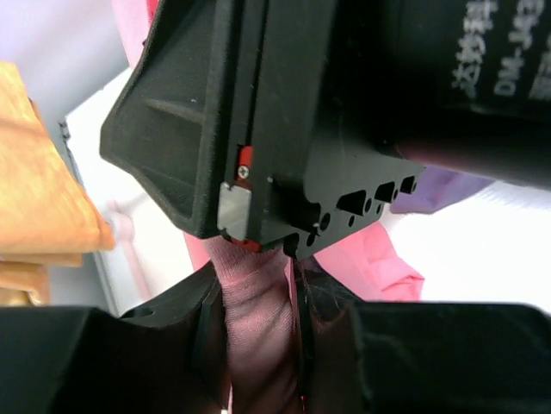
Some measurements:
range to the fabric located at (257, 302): 10.0cm.
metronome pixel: Not visible.
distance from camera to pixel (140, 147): 10.0cm.
